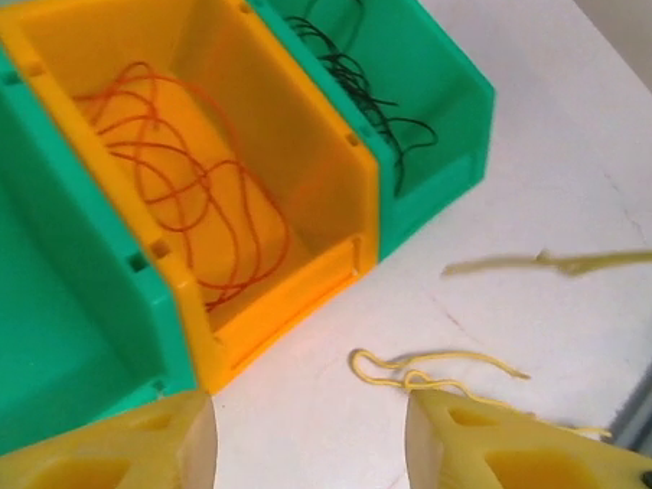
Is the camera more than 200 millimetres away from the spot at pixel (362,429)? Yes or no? Yes.
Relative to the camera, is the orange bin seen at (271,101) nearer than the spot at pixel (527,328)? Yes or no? Yes.
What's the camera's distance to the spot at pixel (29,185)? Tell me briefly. 230 millimetres, roughly.
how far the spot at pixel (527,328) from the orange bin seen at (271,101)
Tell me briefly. Around 230 millimetres.
